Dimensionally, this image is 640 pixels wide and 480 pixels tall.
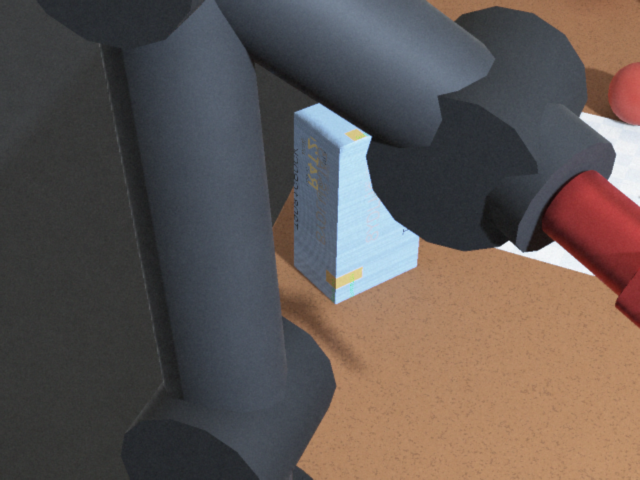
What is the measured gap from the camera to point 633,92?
1.282 metres

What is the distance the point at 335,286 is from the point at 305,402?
11.95 inches

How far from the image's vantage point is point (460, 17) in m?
0.743

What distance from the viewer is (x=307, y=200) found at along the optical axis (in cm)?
106.3

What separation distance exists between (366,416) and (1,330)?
1289 mm

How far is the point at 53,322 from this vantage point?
215.1 cm

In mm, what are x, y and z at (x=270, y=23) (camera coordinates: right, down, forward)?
(-24, -106, 603)

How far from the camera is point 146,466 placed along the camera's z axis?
2.526 ft

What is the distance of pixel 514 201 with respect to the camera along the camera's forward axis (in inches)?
26.26

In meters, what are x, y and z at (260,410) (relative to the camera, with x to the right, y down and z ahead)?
(-0.036, 0.104, 0.750)

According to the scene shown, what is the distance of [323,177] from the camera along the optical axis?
1.025 metres

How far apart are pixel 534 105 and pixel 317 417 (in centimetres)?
25.7

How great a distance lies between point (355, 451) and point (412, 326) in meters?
0.153

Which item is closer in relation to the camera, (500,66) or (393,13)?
(393,13)

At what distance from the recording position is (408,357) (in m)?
1.040

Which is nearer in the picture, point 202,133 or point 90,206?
point 202,133

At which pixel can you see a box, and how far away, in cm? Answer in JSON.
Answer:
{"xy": [342, 210], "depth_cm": 102.8}
